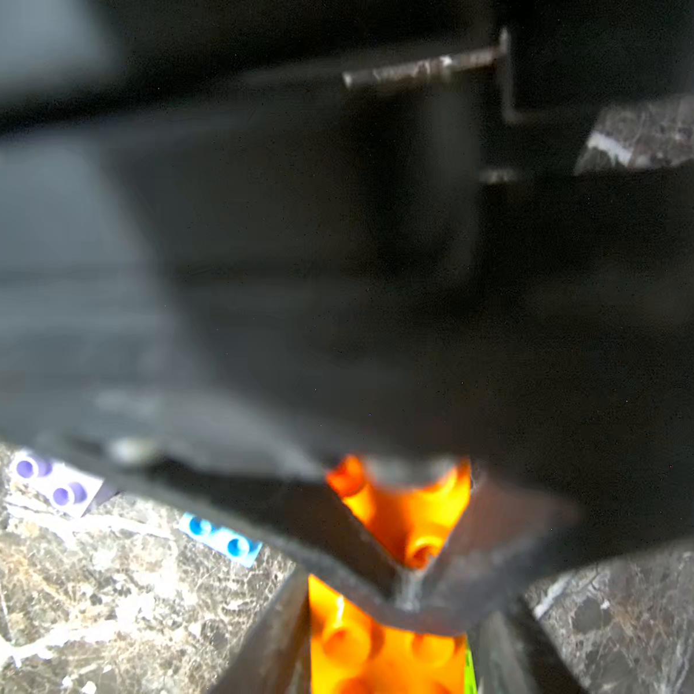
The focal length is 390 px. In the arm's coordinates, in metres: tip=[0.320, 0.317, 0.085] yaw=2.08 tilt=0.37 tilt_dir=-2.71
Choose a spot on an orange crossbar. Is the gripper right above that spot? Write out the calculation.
Orange crossbar: at (381, 656)
Where the gripper would land: (392, 579)
Gap right in the image ≈ -0.002 m
Gap up in the image ≈ -0.004 m
Image right, in the arm's axes = (cos(yaw), sin(yaw)) = (cos(2.08), sin(2.08)) = (-0.487, 0.873)
Image up, in the arm's axes = (-sin(yaw), cos(yaw)) = (-0.873, -0.487)
Move = gap right · image right + gap up · image up = -0.002 · (-0.487, 0.873) + (-0.004) · (-0.873, -0.487) = (0.004, 0.000) m
Goal = tip + move = (0.320, 0.317) + (0.004, 0.000) = (0.324, 0.317) m
Distance to move = √(0.004² + 0.000²) = 0.004 m
Lined up (within 0.02 m)? 0.004 < 0.02, so yes
